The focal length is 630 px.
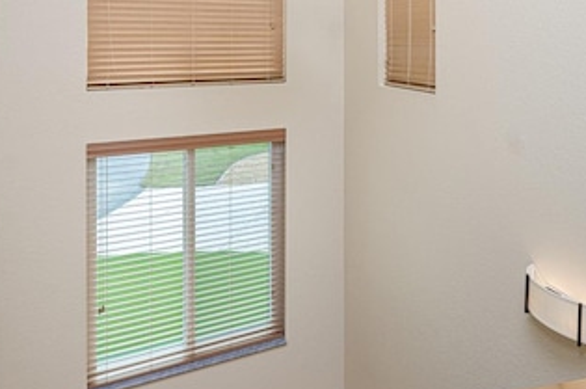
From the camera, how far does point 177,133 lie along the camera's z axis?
3.57 meters

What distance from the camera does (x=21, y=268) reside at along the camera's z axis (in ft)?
10.7

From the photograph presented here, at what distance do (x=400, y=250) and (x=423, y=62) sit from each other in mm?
1035

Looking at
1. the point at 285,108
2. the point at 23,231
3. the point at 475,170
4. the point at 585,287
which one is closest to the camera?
the point at 585,287

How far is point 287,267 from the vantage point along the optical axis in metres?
3.99

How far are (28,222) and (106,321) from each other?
73 centimetres

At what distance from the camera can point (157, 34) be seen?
136 inches

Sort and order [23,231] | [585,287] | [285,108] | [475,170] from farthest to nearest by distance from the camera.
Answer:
[285,108]
[23,231]
[475,170]
[585,287]

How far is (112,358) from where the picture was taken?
12.0ft

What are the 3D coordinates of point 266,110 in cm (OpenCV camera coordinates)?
(-15, -51, 379)

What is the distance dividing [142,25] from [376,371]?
2426mm

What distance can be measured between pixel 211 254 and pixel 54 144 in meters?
1.12

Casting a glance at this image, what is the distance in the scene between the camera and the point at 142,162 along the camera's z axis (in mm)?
3584

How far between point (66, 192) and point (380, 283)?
181 centimetres

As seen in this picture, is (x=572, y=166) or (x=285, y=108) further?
(x=285, y=108)

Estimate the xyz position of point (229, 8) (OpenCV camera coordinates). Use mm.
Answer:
(-369, -1101, 3638)

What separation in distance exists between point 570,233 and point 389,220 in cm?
137

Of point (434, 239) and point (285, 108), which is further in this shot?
point (285, 108)

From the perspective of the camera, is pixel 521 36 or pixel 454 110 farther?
pixel 454 110

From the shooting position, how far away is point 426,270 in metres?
3.23

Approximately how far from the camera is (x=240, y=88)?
370 centimetres

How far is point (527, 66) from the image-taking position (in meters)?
2.39

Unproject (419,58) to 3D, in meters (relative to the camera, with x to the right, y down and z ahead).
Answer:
(0.66, -0.71, 3.17)
